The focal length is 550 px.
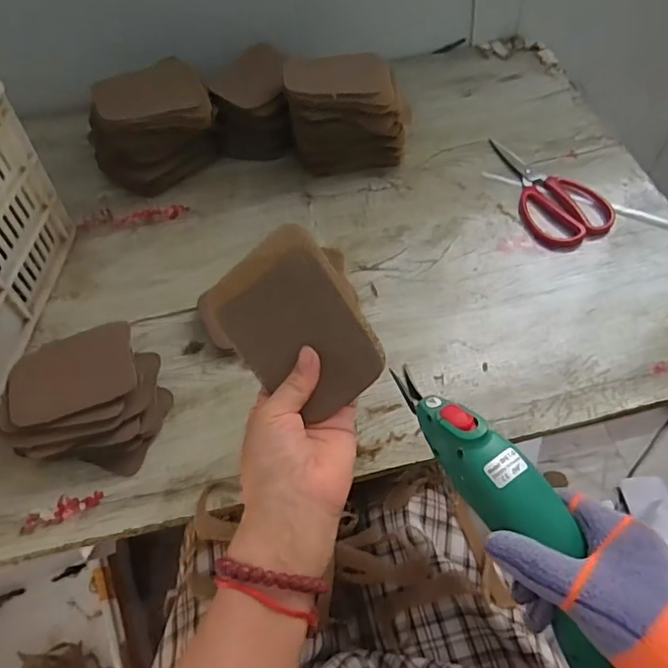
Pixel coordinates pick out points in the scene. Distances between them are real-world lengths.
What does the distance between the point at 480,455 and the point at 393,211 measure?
40.7 cm

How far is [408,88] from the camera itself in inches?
31.93

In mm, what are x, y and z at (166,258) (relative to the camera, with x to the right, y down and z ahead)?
(-197, -88, 641)

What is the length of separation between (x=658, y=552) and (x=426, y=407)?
148mm

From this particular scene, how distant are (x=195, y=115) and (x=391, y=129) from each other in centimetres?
23.2

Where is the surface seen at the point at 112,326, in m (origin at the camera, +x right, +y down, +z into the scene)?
(-0.204, -0.007, 0.503)

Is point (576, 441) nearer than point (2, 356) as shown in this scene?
No

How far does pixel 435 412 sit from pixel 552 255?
13.95 inches

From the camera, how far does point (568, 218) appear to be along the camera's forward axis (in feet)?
2.124

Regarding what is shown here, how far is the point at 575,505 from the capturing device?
32.9 centimetres

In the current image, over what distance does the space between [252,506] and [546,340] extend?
1.190 feet

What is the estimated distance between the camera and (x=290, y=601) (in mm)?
314

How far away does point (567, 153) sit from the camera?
718mm

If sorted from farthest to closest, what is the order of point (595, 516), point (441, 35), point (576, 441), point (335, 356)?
point (576, 441)
point (441, 35)
point (335, 356)
point (595, 516)

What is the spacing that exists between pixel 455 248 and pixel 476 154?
0.565ft

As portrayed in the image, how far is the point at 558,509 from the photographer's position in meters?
0.329

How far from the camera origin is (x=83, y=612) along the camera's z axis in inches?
35.89

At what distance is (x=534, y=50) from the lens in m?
0.858

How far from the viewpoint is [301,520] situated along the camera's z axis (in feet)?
1.059

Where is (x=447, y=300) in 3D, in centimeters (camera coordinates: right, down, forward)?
(12.2, -3.6, 58.9)

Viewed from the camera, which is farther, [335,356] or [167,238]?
[167,238]

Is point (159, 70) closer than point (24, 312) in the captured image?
No

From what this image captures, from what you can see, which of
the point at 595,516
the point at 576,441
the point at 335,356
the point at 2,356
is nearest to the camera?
the point at 595,516
